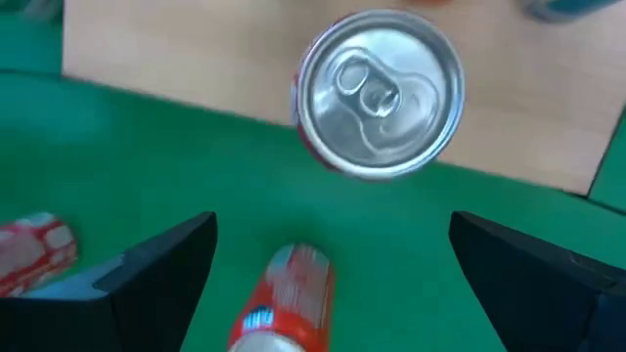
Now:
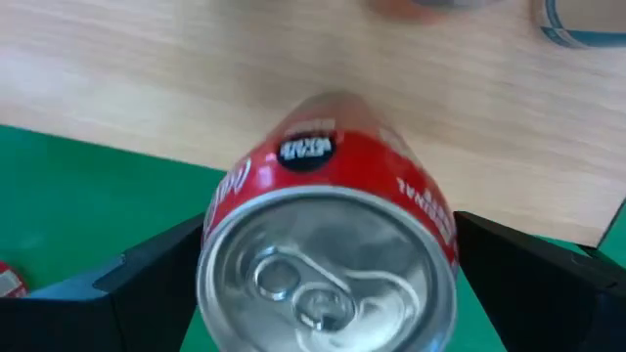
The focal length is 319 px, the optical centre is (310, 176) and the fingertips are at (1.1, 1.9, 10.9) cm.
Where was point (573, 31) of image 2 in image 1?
[548, 0]
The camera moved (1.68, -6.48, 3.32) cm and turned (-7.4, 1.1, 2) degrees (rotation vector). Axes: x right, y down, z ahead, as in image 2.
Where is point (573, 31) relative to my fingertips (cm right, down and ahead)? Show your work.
In image 1: (548, 0)
Lens distortion: small
Corrected for the turn = (548, 0) rotated by (7.4, -1.1, -2) degrees = (551, -64)
Disparity in y = -64 − 31 = -95 px
Pixels from centre = -64 − 176 = -240 px
Depth = (focal length × move down − pixels from centre × move ahead) / disparity = (319 × (-6.48) − (-240) × 3.32) / (-95) = (-2067.12 − (-796.8)) / (-95) = -1270.32 / (-95) = 13.4 cm
Right of the camera ≈ 11.2 cm
Down from the camera ≈ -6.2 cm
Offset = (right, down, depth) − fingertips = (11.2, -6.2, 13.4) − (1.1, 1.9, 10.9) = (10.1, -8.1, 2.5) cm
Between the fingers? no
